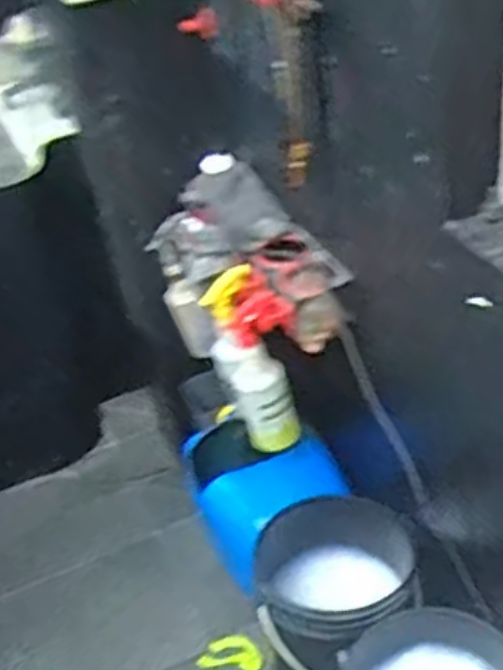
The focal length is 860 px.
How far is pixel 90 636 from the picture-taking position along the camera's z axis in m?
1.977

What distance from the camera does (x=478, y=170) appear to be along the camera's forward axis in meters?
1.088

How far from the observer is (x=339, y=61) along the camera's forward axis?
1.228 meters

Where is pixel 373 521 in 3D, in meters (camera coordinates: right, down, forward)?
(0.246, 0.375, 1.703)

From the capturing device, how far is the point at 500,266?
1.049 meters

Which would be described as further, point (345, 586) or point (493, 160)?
point (345, 586)

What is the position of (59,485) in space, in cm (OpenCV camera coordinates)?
(-52.3, 41.6, 239.4)

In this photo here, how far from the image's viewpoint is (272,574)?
1.721 metres

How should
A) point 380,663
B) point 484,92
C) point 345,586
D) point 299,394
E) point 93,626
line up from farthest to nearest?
point 93,626, point 345,586, point 299,394, point 380,663, point 484,92

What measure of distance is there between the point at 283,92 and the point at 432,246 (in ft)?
1.169

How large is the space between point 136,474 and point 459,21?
5.378 feet

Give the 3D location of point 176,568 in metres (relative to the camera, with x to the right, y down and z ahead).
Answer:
(-0.179, 0.559, 2.045)

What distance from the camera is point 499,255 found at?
42.09 inches

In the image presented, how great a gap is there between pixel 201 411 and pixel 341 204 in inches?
33.88

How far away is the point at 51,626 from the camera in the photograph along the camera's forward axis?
6.655ft

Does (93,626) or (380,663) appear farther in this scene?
(93,626)

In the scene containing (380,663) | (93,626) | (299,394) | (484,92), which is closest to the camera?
(484,92)

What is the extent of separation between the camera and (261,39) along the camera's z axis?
1358mm

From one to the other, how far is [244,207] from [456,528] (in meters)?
0.735

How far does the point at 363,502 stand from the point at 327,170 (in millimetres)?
654

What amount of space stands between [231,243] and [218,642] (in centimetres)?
86.2

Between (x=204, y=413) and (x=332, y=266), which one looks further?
(x=204, y=413)

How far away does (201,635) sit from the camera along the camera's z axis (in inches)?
73.66
